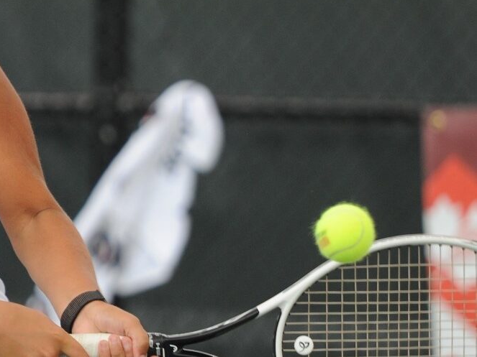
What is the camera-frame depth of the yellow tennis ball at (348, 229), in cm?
1184.0
